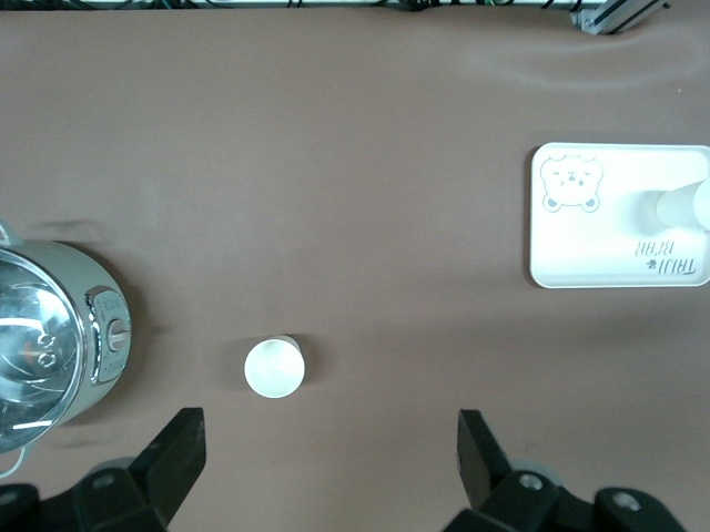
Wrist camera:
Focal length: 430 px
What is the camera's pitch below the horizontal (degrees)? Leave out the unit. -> 85
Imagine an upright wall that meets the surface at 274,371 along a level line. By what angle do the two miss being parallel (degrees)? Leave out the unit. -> 84
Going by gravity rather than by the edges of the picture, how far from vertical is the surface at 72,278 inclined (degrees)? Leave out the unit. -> 3
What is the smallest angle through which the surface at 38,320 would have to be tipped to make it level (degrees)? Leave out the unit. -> 16
